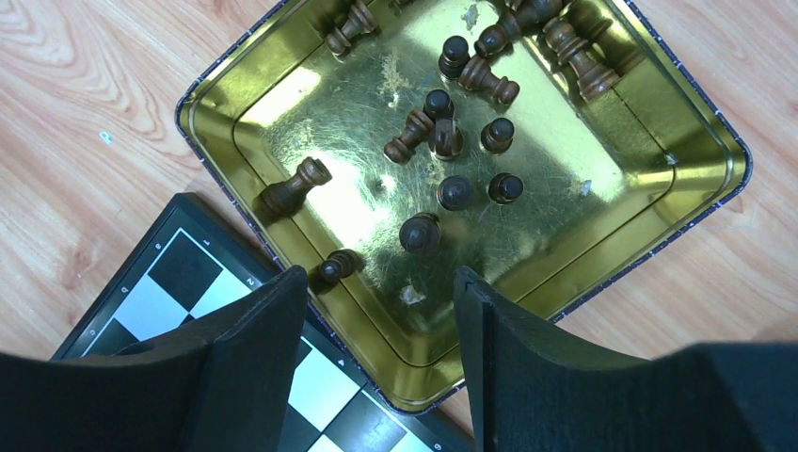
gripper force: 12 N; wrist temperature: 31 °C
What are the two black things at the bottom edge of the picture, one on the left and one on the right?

Gripper fingers

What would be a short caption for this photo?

Dark chess pieces in a metal tin

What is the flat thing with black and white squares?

A chessboard

The gold tray at (x=329, y=113), left or right of the fingertips, and how much? Tell me briefly.

About 3.0 cm to the left.

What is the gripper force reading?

The gripper force reading is 12 N.

